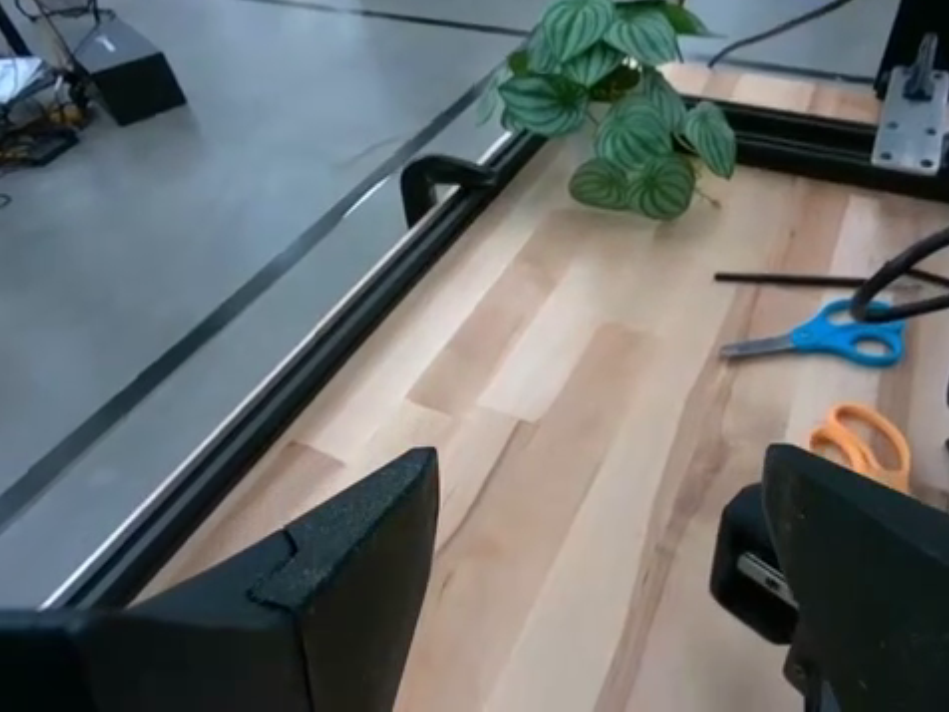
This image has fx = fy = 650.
- forward gap from fingertips along the approach axis to the orange scissors: 23.0 centimetres
- lateral gap from the gripper to the orange scissors: Right by 15.1 centimetres
